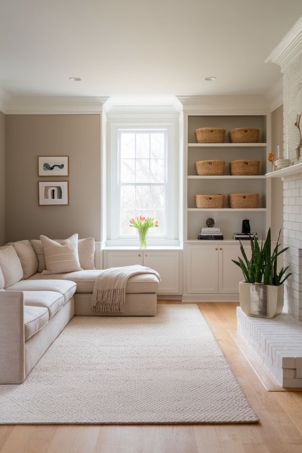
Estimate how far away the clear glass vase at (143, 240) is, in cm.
565.2
